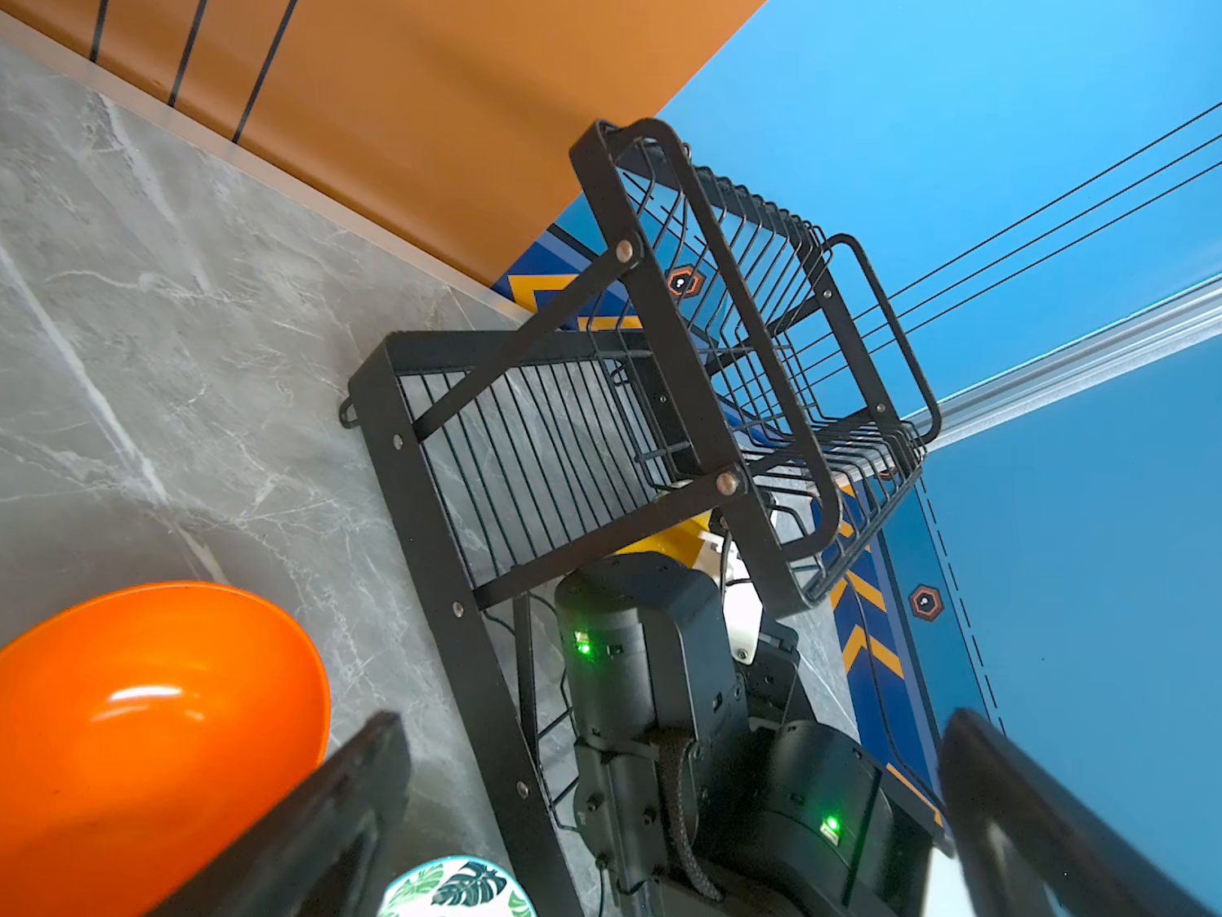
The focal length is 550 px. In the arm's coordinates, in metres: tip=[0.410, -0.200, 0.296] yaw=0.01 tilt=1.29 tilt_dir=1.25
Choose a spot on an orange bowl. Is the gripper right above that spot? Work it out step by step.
Orange bowl: at (129, 735)
Going straight down, the gripper lands at: (215, 831)
Offset right in the picture ≈ -0.041 m
Offset up in the picture ≈ 0.029 m
Picture right, in the arm's axes = (cos(yaw), sin(yaw)) = (cos(0.01), sin(0.01)) = (1.000, 0.010)
Picture up, in the arm's axes = (-sin(yaw), cos(yaw)) = (-0.010, 1.000)
Move = offset right × picture right + offset up × picture up = -0.041 × (1.000, 0.010) + 0.029 × (-0.010, 1.000) = (-0.041, 0.029) m
Goal = tip + move = (0.410, -0.200) + (-0.041, 0.029) = (0.369, -0.171) m
Distance to move = √((-0.041)² + 0.029²) = 0.050 m
Lined up (within 0.02 m)? 0.050 ≥ 0.02, so no
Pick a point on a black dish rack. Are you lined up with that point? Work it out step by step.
Black dish rack: at (548, 443)
Going straight down, the gripper lands at: (215, 831)
Offset right in the picture ≈ 0.131 m
Offset up in the picture ≈ 0.269 m
Picture right, in the arm's axes = (cos(yaw), sin(yaw)) = (cos(0.01), sin(0.01)) = (1.000, 0.010)
Picture up, in the arm's axes = (-sin(yaw), cos(yaw)) = (-0.010, 1.000)
Move = offset right × picture right + offset up × picture up = 0.131 × (1.000, 0.010) + 0.269 × (-0.010, 1.000) = (0.128, 0.270) m
Goal = tip + move = (0.410, -0.200) + (0.128, 0.270) = (0.538, 0.070) m
Distance to move = √(0.128² + 0.270²) = 0.299 m
Lined up (within 0.02 m)? 0.299 ≥ 0.02, so no
